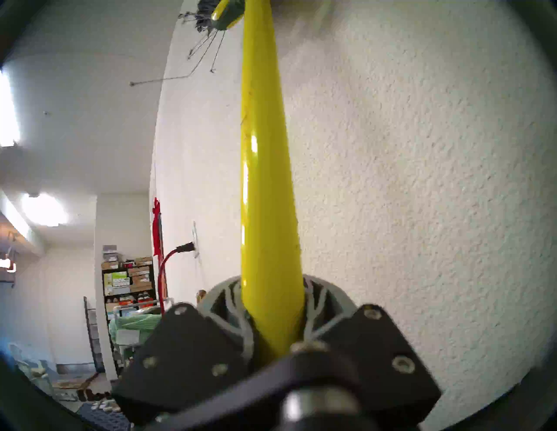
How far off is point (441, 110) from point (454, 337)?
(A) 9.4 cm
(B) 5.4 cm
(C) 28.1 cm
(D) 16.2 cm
(D) 16.2 cm
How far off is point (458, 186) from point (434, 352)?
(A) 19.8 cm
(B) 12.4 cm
(B) 12.4 cm
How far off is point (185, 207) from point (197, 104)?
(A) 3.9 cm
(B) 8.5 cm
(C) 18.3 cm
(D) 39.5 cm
(D) 39.5 cm
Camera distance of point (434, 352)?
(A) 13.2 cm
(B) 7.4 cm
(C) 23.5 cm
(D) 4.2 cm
(A) 13.2 cm
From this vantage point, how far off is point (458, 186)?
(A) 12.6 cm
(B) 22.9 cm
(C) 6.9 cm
(A) 12.6 cm
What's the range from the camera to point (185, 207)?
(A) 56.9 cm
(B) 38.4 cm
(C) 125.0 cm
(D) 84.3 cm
(D) 84.3 cm
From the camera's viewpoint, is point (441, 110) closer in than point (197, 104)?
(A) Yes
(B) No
(A) Yes
